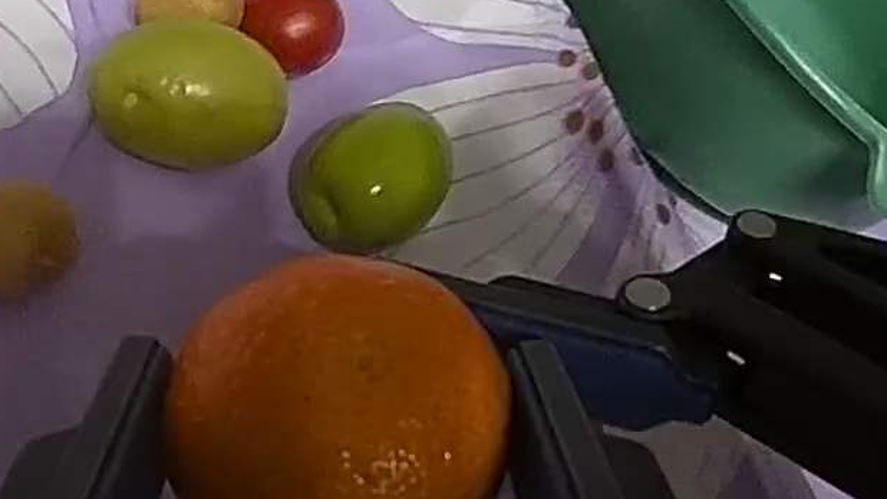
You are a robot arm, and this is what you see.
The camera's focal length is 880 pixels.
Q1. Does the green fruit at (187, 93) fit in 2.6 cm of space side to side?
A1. no

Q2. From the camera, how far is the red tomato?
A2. 23.1 cm

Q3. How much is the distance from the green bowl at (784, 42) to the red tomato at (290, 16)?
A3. 13.2 cm

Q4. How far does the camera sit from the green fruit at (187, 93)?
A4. 19.7 cm

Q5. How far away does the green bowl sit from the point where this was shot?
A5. 21.1 cm

